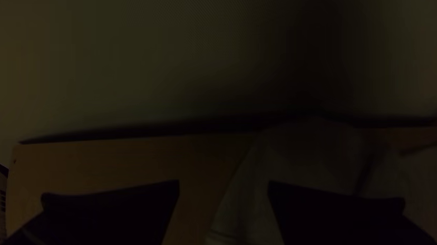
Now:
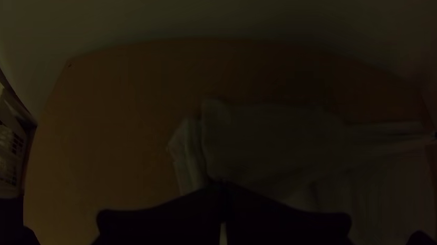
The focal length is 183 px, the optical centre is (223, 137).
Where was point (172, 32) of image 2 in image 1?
[128, 117]
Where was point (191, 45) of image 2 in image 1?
[165, 166]
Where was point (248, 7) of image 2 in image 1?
[295, 60]
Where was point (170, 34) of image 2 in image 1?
[127, 121]
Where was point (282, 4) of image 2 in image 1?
[362, 56]
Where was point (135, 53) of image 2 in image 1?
[73, 173]
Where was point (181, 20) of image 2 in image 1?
[136, 97]
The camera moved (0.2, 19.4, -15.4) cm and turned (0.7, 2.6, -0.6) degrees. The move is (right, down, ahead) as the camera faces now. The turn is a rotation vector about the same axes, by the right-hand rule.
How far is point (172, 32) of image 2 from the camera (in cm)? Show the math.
In image 1: (128, 117)
Lens distortion: too large to triangulate
Estimated depth ≈ 31.2 cm
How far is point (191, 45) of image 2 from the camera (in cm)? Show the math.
In image 1: (165, 166)
Lens distortion: too large to triangulate
Estimated depth ≈ 29.8 cm
